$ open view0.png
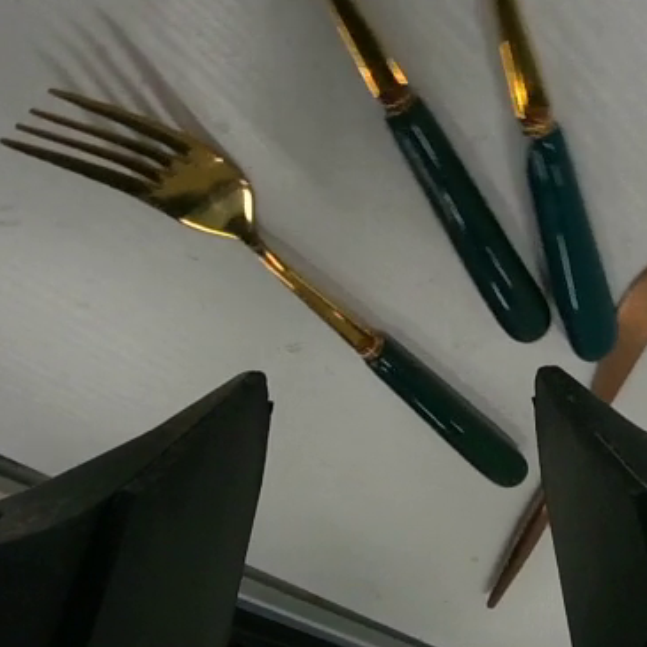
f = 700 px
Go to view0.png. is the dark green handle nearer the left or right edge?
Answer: Right
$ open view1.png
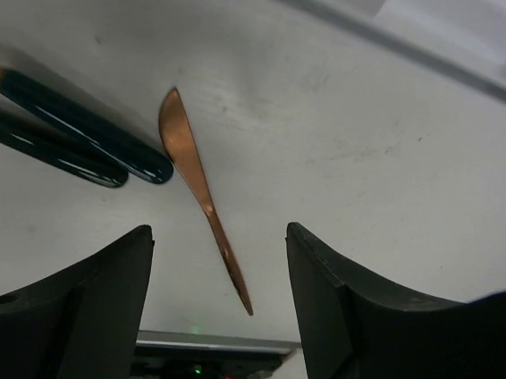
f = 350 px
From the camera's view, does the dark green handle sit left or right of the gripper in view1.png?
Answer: Left
